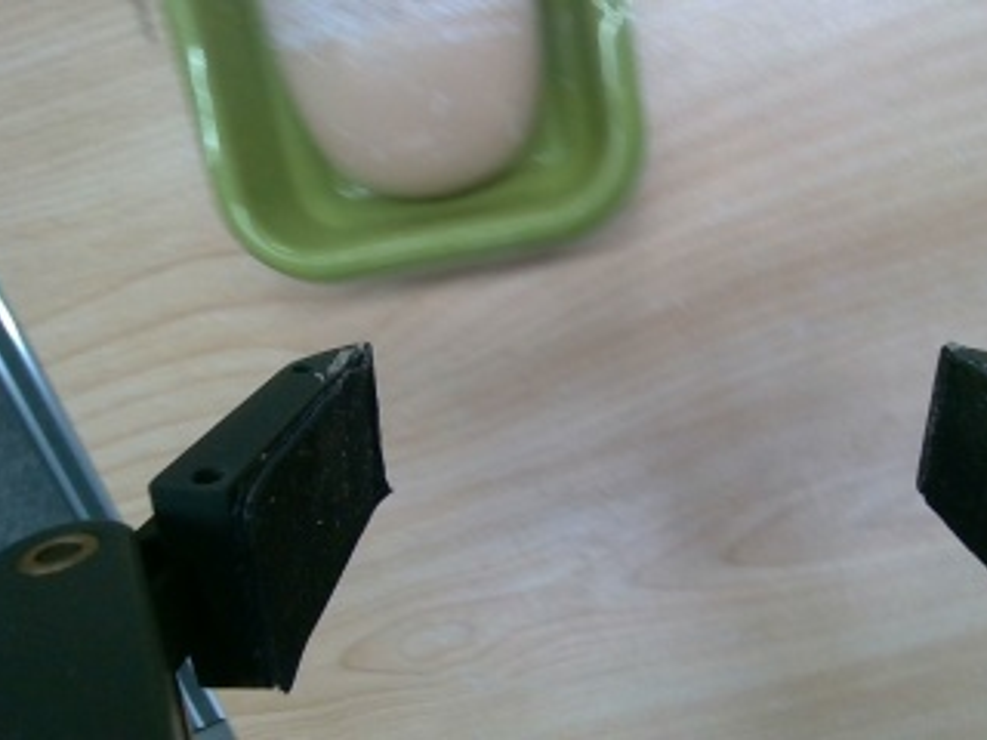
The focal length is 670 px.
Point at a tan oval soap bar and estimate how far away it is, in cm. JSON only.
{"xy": [411, 72], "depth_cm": 14.1}
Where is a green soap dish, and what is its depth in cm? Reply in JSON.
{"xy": [322, 229], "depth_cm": 15.3}
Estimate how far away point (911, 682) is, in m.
0.207
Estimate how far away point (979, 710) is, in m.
0.209
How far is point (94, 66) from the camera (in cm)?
17.1
